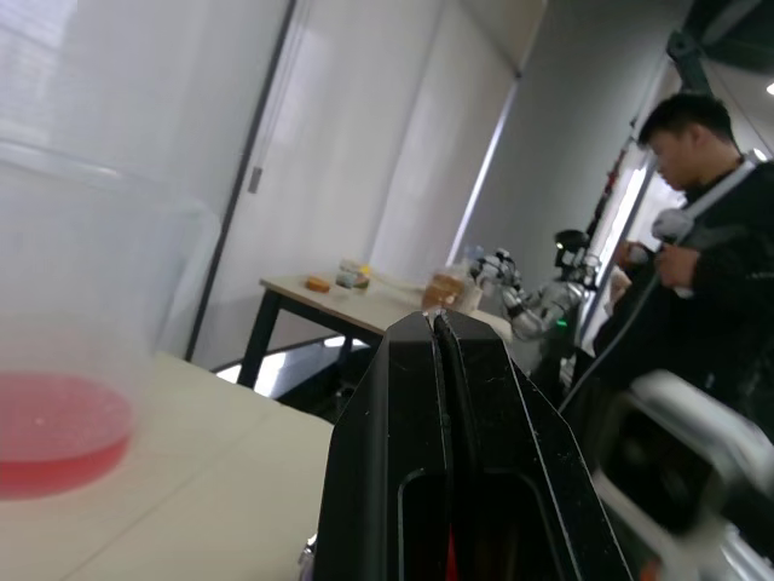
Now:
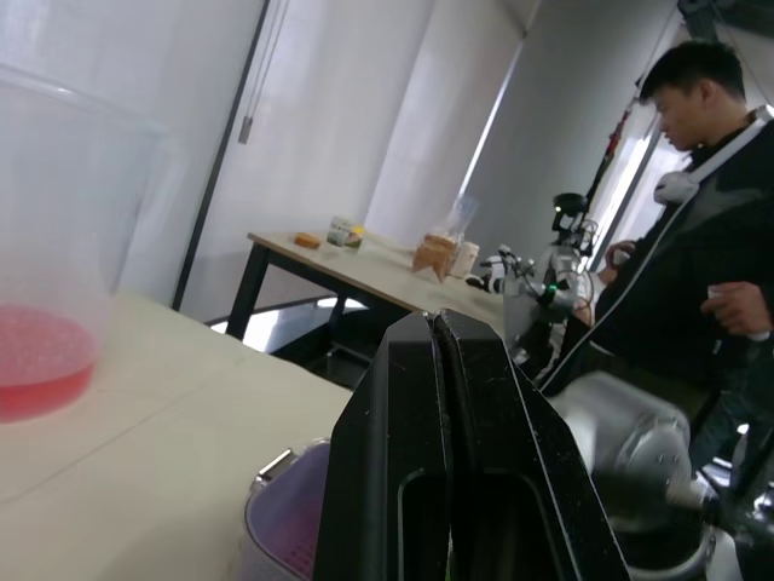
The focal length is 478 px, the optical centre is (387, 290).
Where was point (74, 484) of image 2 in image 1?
[121, 559]
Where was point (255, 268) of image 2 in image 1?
[267, 313]
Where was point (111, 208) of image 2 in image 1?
[154, 283]
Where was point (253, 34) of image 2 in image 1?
[263, 90]
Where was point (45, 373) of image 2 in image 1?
[88, 444]
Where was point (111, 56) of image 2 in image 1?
[133, 120]
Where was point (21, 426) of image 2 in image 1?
[65, 498]
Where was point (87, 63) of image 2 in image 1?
[111, 128]
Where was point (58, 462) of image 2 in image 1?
[104, 536]
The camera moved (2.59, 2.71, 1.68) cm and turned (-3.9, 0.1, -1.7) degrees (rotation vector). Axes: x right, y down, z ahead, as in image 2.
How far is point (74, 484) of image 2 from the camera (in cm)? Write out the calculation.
In image 1: (121, 559)
Lens distortion: small
Without the rotation = (121, 559) rotated by (3.9, -0.1, 1.7) degrees = (122, 510)
Disparity in x = 122 - 74 = 48 px
Pixels from centre = 122 - 387 = -265 px
Depth = (focal length * move right - pixels from centre * move ahead) / disparity = (478 * 2.59 - (-265) * 1.68) / 48 = (1238.02 - (-445.2)) / 48 = 1683.22 / 48 = 35.1 cm
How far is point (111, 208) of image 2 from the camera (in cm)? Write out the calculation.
In image 1: (154, 283)
Lens distortion: small
Without the rotation = (154, 283) rotated by (3.9, -0.1, 1.7) degrees = (153, 243)
Disparity in x = 153 - 111 = 42 px
Pixels from centre = 153 - 387 = -234 px
Depth = (focal length * move right - pixels from centre * move ahead) / disparity = (478 * 2.59 - (-234) * 1.68) / 42 = (1238.02 - (-393.12)) / 42 = 1631.14 / 42 = 38.8 cm
